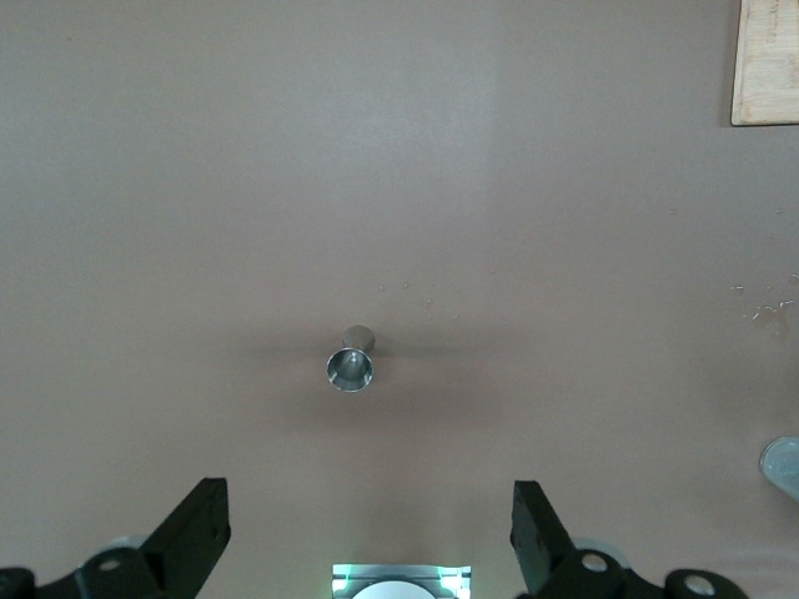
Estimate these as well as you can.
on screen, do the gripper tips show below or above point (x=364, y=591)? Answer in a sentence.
The gripper tips appear above point (x=364, y=591) in the picture.
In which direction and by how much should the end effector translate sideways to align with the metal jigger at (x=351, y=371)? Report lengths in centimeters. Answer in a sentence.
The arm's lateral step to align the jaws with the metal jigger at (x=351, y=371) is 4.7 cm left.
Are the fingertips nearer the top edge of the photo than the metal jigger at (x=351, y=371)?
No.
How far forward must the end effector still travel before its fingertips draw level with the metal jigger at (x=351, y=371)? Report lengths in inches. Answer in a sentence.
Ignoring sideways offset, the metal jigger at (x=351, y=371) is ahead of the fingertips along the approach axis by 14.0 in.
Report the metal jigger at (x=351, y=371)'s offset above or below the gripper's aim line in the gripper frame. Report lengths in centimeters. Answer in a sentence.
For the arm to point straight at the metal jigger at (x=351, y=371), its up/down shift in gripper coordinates is 4.1 cm down.
